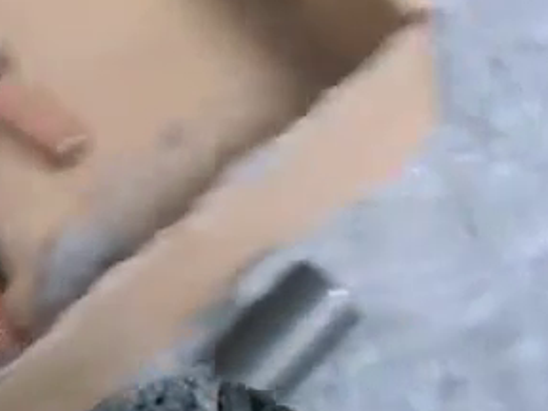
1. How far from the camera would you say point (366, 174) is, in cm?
19.9cm
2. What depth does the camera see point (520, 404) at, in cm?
17.8cm
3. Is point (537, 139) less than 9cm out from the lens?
nope
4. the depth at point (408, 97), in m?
0.182m
